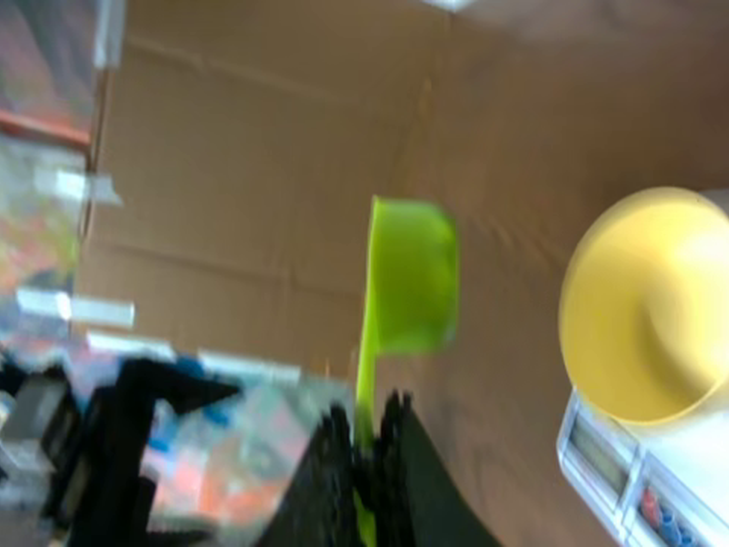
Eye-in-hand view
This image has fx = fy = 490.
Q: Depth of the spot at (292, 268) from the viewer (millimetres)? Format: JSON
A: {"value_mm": 1040}
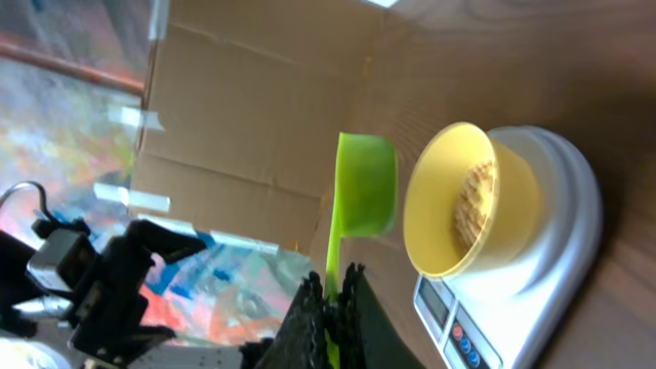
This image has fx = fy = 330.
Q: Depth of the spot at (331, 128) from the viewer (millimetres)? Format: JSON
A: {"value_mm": 1028}
